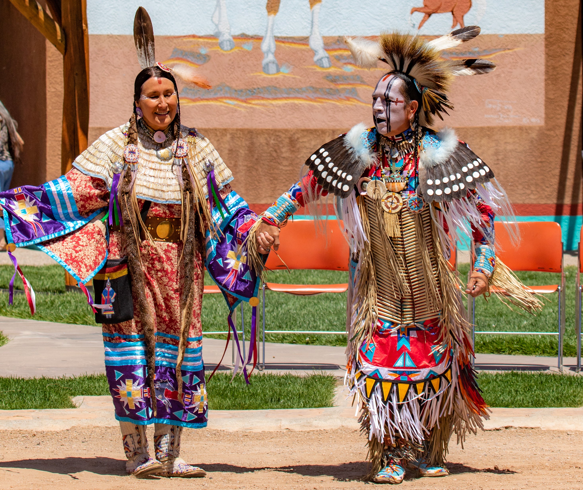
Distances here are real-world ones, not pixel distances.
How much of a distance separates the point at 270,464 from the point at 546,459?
1.43 meters

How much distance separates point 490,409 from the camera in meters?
9.78

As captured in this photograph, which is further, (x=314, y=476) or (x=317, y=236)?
(x=317, y=236)

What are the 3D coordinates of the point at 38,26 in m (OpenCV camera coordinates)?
(-3.09, -2.66, 19.14)

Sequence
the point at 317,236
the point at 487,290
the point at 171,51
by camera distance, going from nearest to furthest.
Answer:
the point at 487,290 < the point at 317,236 < the point at 171,51

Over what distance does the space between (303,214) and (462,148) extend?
52.9 ft

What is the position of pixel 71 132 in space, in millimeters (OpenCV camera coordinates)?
(-2726, -1397, 19453)

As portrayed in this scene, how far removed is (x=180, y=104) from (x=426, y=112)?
19.9 m

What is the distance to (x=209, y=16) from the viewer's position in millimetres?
27609

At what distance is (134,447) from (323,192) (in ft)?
5.14

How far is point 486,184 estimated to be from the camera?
7.59 m

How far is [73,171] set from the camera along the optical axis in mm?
7848

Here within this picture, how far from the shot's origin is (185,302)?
25.2 feet

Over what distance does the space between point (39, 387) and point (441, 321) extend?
13.9 ft

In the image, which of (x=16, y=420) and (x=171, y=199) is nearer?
(x=171, y=199)

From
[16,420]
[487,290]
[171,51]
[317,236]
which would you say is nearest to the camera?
[487,290]

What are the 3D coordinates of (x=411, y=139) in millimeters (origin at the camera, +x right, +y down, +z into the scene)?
(582, -514, 7633)

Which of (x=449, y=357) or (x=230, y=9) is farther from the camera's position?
(x=230, y=9)

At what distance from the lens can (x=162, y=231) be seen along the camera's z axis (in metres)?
7.69

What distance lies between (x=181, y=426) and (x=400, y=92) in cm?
195

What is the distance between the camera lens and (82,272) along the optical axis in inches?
298

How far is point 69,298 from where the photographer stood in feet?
61.7

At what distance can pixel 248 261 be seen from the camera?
798 centimetres
